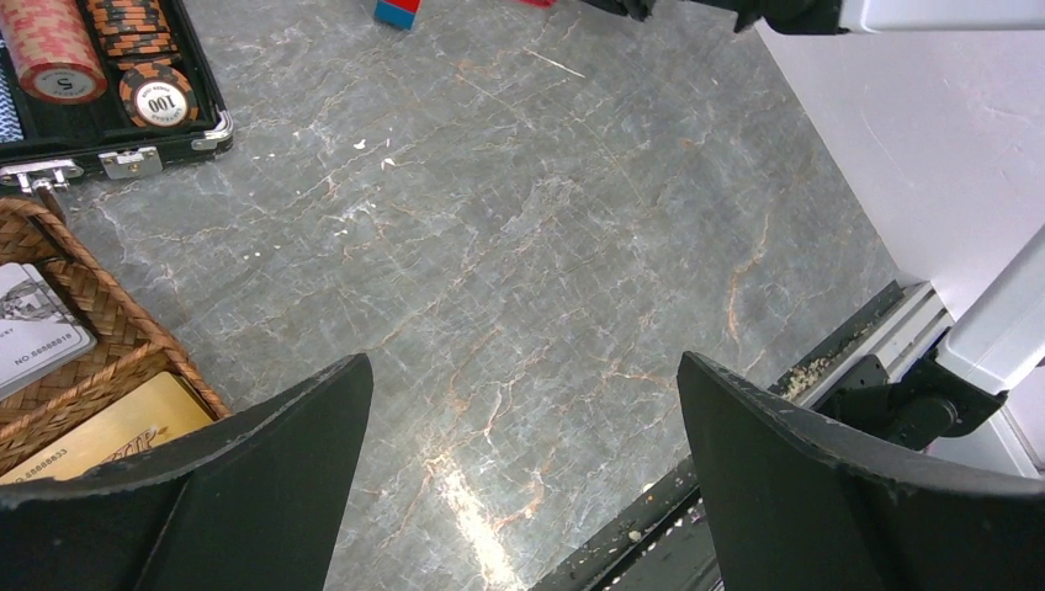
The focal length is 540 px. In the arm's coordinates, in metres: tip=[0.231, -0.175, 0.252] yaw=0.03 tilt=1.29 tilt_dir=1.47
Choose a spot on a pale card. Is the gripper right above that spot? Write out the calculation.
Pale card: at (30, 326)
Where the gripper would land: (378, 448)
Gap right in the image ≈ -0.187 m
Gap up in the image ≈ 0.050 m
Image right, in the arm's axes = (cos(yaw), sin(yaw)) = (cos(0.03), sin(0.03)) = (1.000, 0.030)
Image up, in the arm's axes = (-sin(yaw), cos(yaw)) = (-0.030, 1.000)
Move = gap right × image right + gap up × image up = -0.187 × (1.000, 0.030) + 0.050 × (-0.030, 1.000) = (-0.189, 0.044) m
New position = tip + move = (0.231, -0.175) + (-0.189, 0.044) = (0.042, -0.131) m
Distance to move = √((-0.189)² + 0.044²) = 0.194 m
Lined up (within 0.02 m)? 0.194 ≥ 0.02, so no
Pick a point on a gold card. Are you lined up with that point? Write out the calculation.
Gold card: at (110, 432)
Where the gripper would land: (378, 448)
Gap right in the image ≈ -0.141 m
Gap up in the image ≈ -0.002 m
Image right, in the arm's axes = (cos(yaw), sin(yaw)) = (cos(0.03), sin(0.03)) = (1.000, 0.030)
Image up, in the arm's axes = (-sin(yaw), cos(yaw)) = (-0.030, 1.000)
Move = gap right × image right + gap up × image up = -0.141 × (1.000, 0.030) + (-0.002) × (-0.030, 1.000) = (-0.141, -0.006) m
New position = tip + move = (0.231, -0.175) + (-0.141, -0.006) = (0.090, -0.181) m
Distance to move = √((-0.141)² + (-0.006)²) = 0.141 m
Lined up (within 0.02 m)? 0.141 ≥ 0.02, so no
